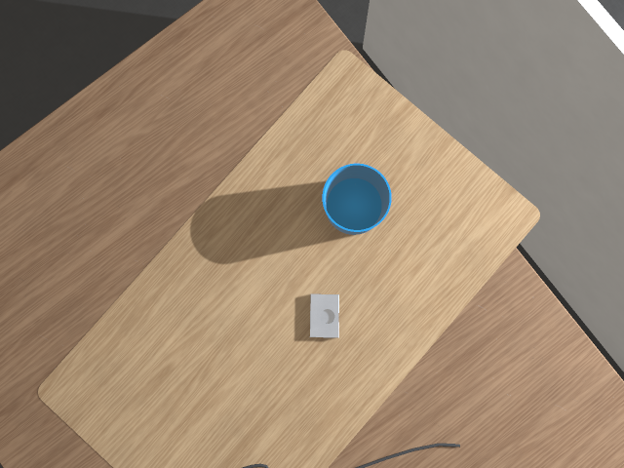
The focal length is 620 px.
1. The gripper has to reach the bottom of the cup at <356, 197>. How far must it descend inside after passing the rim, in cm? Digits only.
7.6
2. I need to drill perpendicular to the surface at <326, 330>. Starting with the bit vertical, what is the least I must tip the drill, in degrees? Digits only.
0
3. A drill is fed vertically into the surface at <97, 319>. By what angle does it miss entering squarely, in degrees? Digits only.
3
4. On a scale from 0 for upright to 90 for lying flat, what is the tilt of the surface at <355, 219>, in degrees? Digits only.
90
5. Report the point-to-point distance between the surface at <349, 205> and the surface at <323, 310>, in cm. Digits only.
15.4
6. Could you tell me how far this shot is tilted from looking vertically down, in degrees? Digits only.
5
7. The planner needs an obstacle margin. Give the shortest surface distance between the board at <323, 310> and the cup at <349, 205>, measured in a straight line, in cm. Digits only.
8.7
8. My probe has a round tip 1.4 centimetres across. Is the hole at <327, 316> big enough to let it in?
Yep
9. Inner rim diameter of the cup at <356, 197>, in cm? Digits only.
8.6
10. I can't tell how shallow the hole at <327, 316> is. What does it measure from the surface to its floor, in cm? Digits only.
0.4
